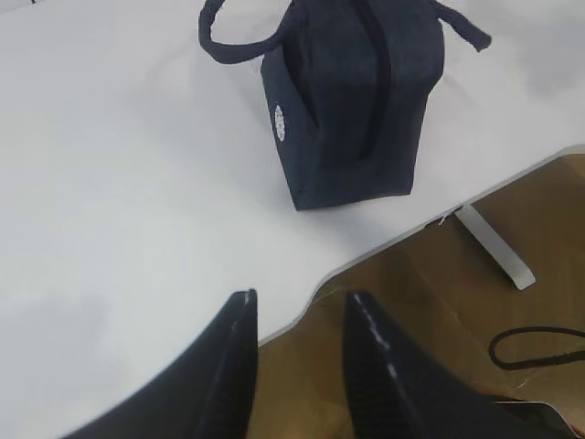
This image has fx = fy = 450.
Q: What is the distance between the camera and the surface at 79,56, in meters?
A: About 0.607 meters from the camera.
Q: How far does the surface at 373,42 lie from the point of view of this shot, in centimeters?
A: Looks like 32.9 centimeters.
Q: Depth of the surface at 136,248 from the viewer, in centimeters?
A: Approximately 45.2 centimeters.
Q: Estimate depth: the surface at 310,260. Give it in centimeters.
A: It's roughly 44.1 centimeters from the lens.
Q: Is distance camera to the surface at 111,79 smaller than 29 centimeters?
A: no
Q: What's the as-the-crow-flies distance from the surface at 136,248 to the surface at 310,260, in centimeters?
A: It comes to 17.4 centimeters.
